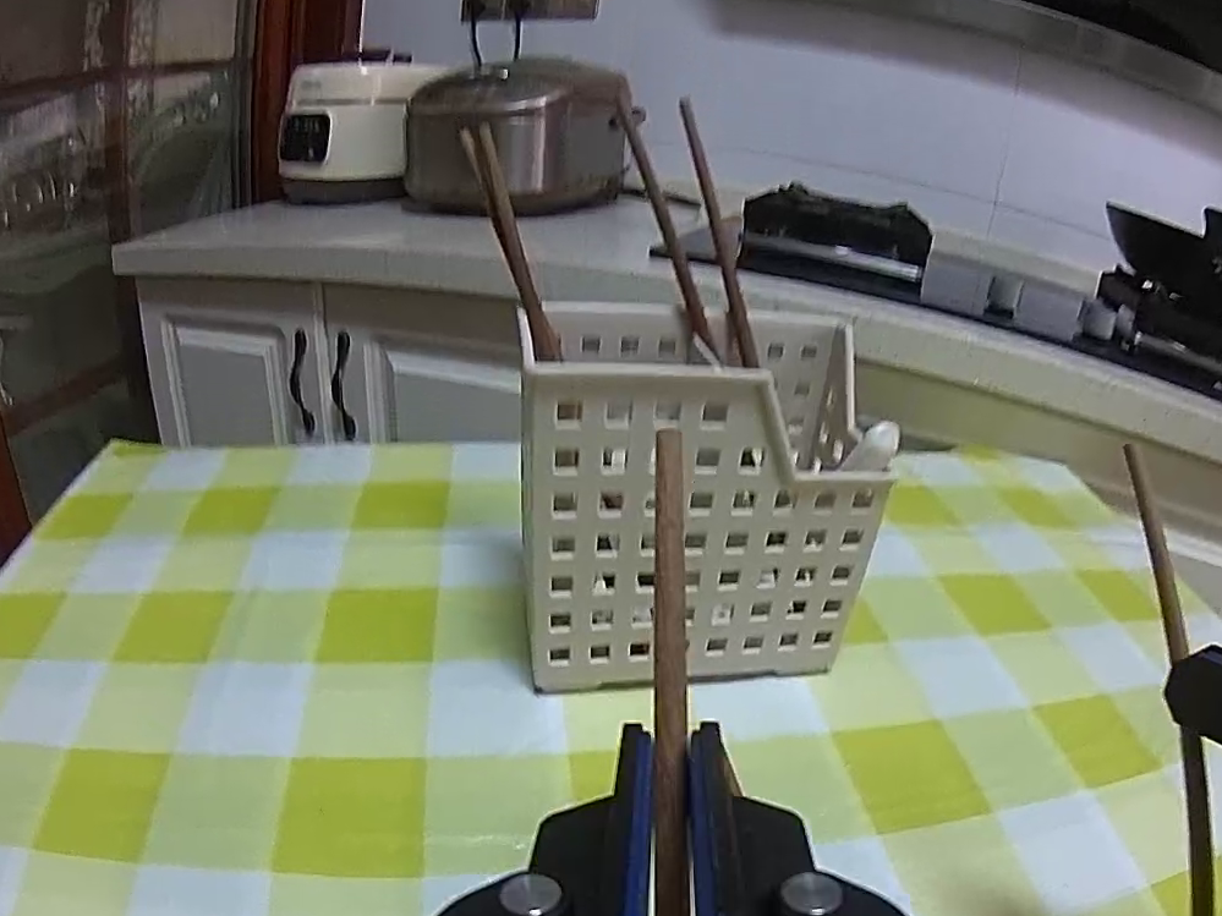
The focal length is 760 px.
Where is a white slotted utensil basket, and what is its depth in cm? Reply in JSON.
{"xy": [781, 528], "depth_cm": 29.6}
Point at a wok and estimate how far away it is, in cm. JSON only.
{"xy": [1215, 275], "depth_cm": 62.9}
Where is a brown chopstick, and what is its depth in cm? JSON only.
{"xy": [481, 148], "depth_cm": 26.8}
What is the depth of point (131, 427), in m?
1.077
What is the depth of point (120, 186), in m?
0.868
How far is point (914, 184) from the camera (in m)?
1.024
